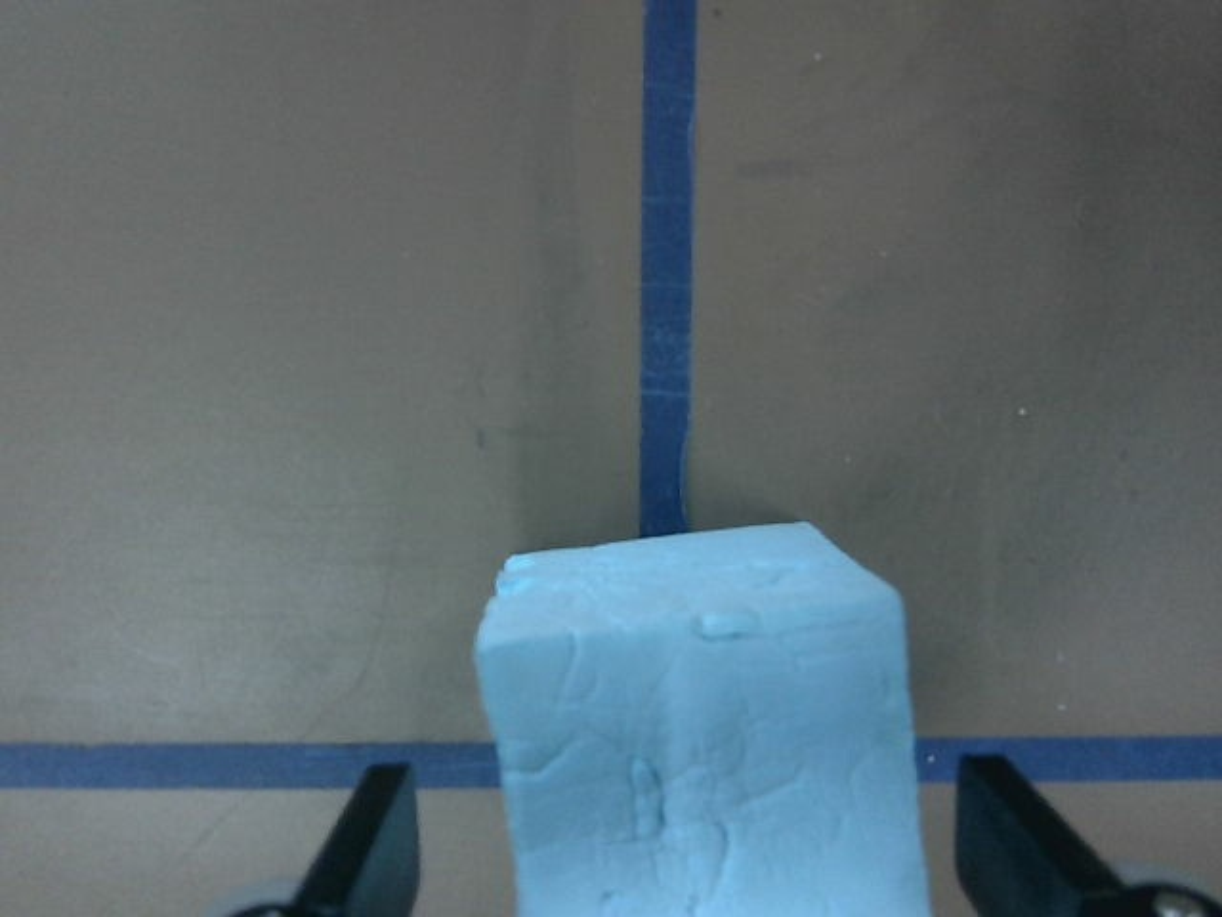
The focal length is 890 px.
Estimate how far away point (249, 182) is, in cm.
16.9
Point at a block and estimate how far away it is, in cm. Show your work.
Position in the image: (697, 707)
Edges: (497, 750), (910, 715)
Size in pixels = √((910 − 497)² + (750 − 715)²) = 414 px
Real size ≈ 5.7 cm
Depth = focal length × real size ÷ size in pixels = 890 × 5.7 ÷ 414 = 12.3 cm
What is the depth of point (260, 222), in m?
0.170
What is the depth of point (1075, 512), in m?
0.180
